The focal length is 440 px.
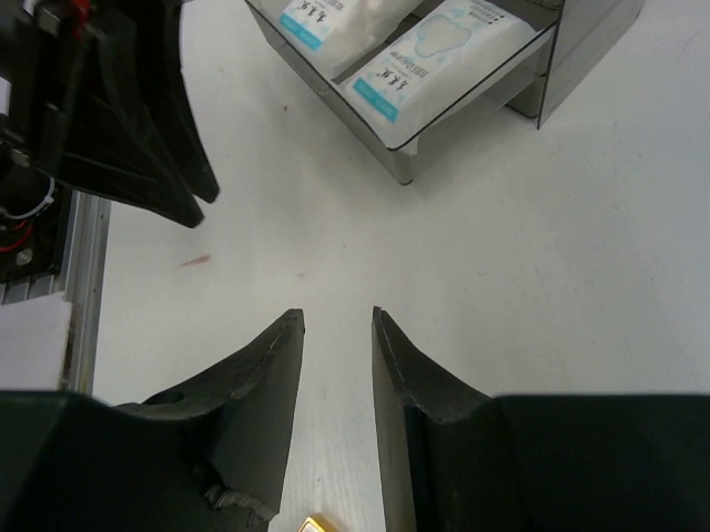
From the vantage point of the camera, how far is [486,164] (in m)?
0.38

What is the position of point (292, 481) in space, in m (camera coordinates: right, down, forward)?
(-0.046, 0.152, 0.314)

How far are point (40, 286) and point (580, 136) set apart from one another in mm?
543

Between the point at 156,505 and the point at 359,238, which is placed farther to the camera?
the point at 359,238

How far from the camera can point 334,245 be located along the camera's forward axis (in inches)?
15.16

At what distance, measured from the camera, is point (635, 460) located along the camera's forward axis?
1.21 inches

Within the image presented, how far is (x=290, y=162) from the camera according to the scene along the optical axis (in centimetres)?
43.5

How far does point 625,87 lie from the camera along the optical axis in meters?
0.38

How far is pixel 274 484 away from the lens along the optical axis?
10.1cm

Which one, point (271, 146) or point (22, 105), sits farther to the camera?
point (271, 146)

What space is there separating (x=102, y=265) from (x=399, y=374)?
0.44m

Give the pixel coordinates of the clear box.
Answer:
(588, 44)

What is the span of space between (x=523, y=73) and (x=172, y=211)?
0.28 m

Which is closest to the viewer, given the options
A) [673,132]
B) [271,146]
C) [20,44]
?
[20,44]

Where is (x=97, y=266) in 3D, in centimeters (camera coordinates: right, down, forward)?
(-26.5, -0.6, 44.2)

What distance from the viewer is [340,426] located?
12.67 inches

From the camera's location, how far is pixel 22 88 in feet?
0.64

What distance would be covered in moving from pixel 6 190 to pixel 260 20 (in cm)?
30.9
